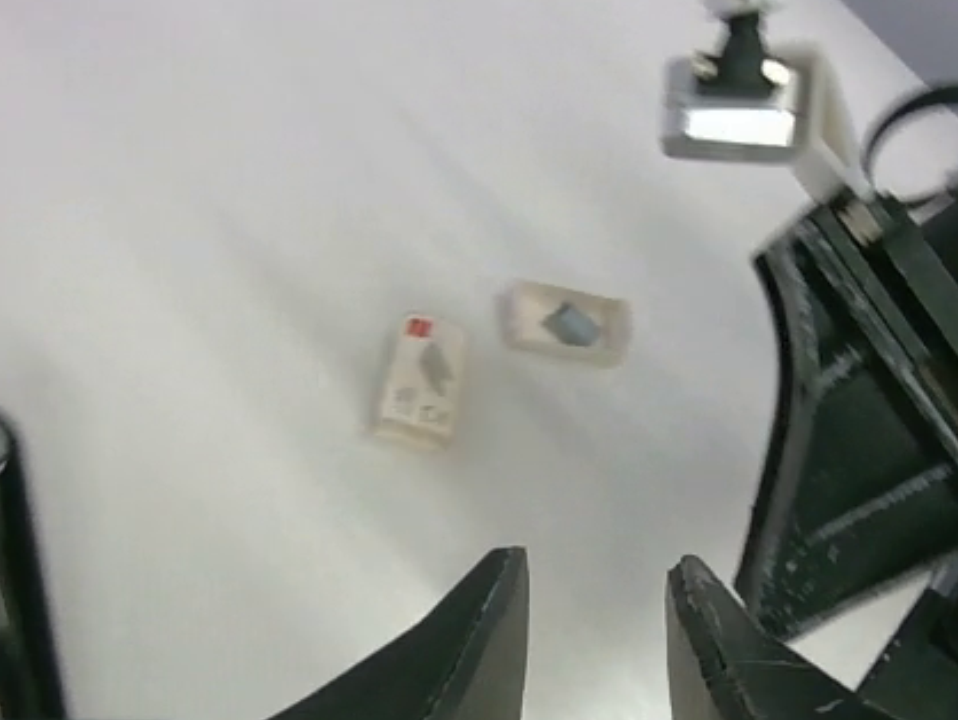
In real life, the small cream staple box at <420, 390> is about 0.06 metres long.
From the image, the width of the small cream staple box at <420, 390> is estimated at 0.03 metres.
